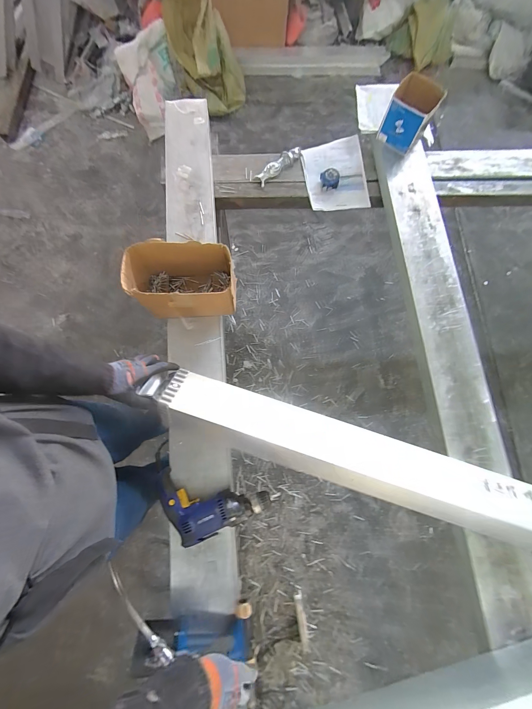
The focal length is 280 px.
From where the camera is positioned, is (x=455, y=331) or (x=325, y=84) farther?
(x=325, y=84)

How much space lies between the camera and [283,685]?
1056mm

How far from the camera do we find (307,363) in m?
1.399

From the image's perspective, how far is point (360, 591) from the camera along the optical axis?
1135 millimetres

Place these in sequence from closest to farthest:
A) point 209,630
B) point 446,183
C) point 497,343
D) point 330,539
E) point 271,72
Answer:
point 209,630 → point 446,183 → point 330,539 → point 497,343 → point 271,72

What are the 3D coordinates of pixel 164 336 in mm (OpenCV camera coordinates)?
(-522, -94, 1411)

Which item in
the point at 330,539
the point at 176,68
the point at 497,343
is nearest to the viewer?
the point at 330,539

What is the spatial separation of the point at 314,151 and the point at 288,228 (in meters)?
0.597

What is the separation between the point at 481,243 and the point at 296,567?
194.7cm

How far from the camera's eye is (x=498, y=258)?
1580 millimetres

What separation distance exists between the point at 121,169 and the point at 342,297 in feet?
4.951

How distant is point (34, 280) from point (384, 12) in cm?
274.2

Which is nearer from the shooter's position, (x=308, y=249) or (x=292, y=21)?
(x=308, y=249)

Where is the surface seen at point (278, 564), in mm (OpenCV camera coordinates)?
(51, 888, 1165)

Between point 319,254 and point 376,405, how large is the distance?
2.860ft

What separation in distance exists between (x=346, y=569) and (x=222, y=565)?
812mm

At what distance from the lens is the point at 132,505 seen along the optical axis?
0.617m

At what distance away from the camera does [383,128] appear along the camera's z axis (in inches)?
35.54

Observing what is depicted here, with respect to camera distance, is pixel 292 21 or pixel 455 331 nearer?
pixel 455 331

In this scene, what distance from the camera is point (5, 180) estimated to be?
1595mm

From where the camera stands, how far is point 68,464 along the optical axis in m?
0.429

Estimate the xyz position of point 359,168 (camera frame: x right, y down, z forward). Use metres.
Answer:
(0.329, -0.656, 0.970)

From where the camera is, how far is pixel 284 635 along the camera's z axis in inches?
43.05
